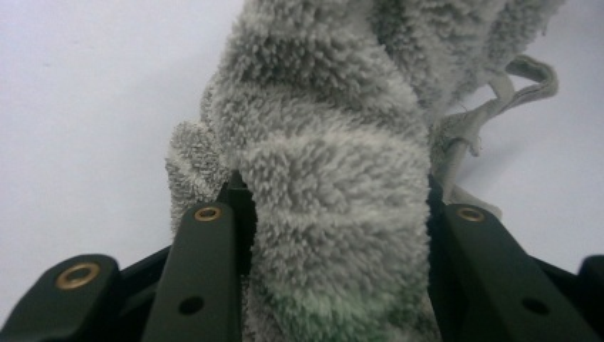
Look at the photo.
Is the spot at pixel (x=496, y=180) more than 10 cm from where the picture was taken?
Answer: yes
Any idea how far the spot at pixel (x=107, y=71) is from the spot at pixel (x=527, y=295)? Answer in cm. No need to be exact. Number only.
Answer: 20
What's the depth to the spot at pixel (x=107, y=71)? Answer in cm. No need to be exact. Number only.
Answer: 17
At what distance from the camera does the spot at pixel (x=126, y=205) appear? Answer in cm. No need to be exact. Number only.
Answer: 14
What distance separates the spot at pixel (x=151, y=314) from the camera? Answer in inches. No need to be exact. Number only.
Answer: 2
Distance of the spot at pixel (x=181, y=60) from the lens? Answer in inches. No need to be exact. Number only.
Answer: 7
